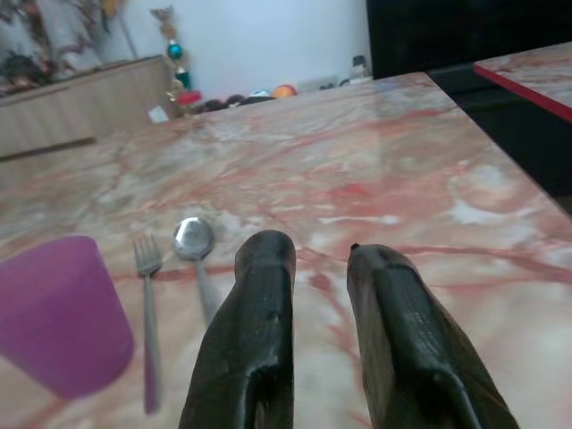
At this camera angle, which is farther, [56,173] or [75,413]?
[56,173]

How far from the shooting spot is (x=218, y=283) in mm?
293

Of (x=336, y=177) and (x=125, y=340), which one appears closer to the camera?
(x=125, y=340)

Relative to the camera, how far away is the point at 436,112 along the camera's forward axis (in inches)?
22.22

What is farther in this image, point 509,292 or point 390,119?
point 390,119

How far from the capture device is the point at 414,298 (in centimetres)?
7.0

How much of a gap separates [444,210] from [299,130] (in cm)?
37.7

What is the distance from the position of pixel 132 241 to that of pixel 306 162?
24.1cm

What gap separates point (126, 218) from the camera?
0.457 metres

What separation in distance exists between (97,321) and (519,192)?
34.2 centimetres

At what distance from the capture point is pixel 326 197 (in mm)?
385

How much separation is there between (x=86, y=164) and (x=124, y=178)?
21.8 cm

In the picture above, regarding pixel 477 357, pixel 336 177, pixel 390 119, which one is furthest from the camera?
pixel 390 119

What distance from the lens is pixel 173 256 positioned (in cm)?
34.5

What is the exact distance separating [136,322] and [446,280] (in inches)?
9.00

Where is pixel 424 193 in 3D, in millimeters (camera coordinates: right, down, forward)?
(131, -20, 349)

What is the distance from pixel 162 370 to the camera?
0.748 ft

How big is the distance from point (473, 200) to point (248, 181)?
26.9cm

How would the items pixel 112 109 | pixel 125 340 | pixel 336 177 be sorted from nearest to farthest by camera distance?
1. pixel 125 340
2. pixel 336 177
3. pixel 112 109

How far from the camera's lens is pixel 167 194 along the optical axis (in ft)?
1.648

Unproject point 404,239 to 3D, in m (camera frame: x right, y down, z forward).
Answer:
(0.093, 0.020, 0.292)

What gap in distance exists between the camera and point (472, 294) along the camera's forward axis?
8.97 inches

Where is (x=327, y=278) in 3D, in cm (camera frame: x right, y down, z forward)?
(2.9, 4.8, 27.1)
